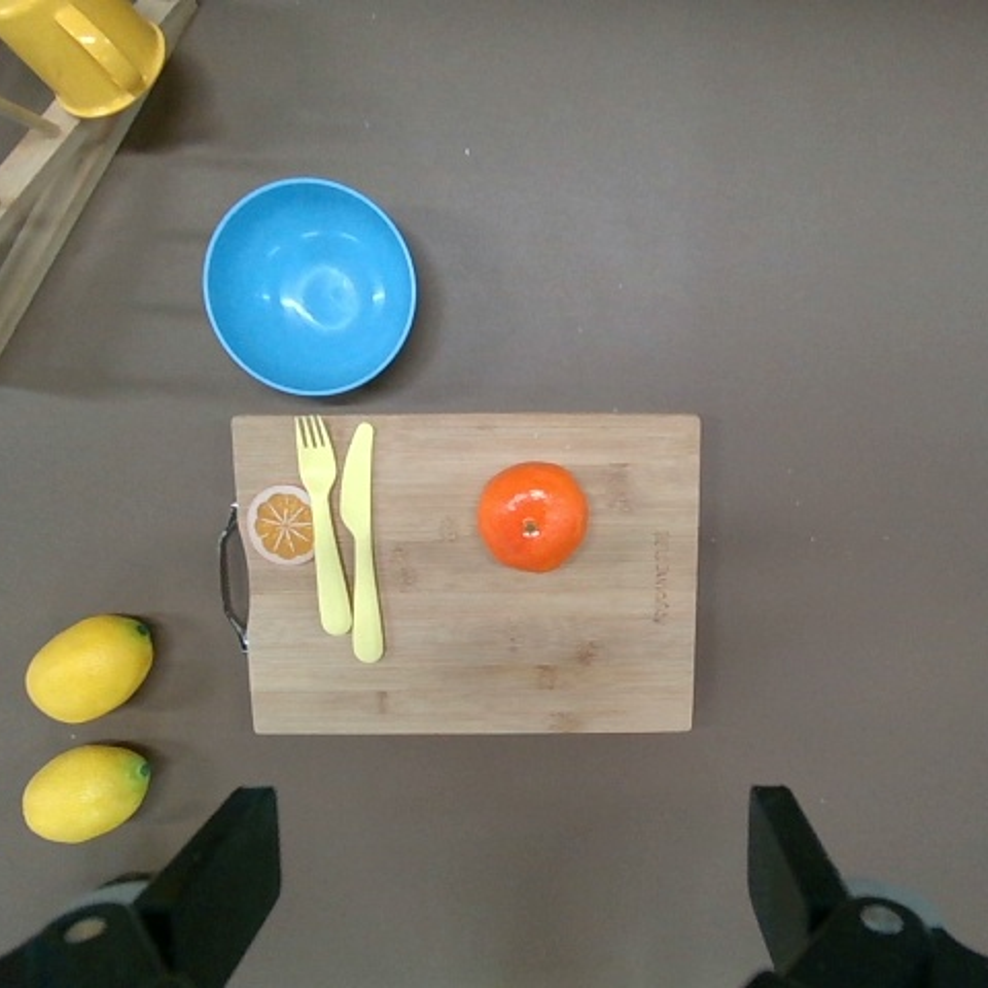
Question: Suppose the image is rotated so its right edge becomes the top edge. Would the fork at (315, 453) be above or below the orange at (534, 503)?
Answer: below

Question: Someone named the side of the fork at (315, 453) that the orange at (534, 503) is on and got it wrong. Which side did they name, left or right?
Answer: left

